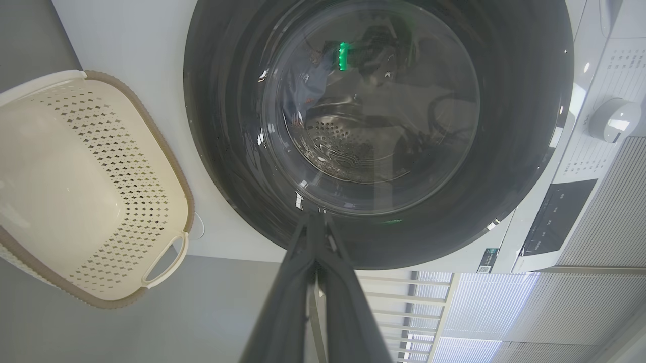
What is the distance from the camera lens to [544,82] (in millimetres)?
249

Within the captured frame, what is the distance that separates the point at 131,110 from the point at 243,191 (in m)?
0.196

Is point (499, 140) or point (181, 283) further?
point (181, 283)

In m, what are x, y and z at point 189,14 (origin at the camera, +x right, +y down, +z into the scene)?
(-0.168, -0.204, 0.300)

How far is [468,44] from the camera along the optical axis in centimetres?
27.2

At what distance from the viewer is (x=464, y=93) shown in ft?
0.986

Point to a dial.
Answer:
[612, 120]

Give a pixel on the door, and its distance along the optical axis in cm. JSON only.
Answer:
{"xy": [227, 152], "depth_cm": 34.2}

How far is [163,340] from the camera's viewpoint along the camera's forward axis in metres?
0.523

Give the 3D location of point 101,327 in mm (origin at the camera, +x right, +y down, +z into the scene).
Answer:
(-376, 257, 394)

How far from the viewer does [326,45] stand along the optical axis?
1.045 ft

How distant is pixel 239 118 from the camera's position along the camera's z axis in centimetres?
33.3

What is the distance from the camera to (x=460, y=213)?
343 mm

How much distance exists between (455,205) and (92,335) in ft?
1.991

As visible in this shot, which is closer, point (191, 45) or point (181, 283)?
point (191, 45)

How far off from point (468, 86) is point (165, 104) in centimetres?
42.3

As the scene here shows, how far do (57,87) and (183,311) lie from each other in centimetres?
54.3

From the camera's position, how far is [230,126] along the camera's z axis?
332 mm
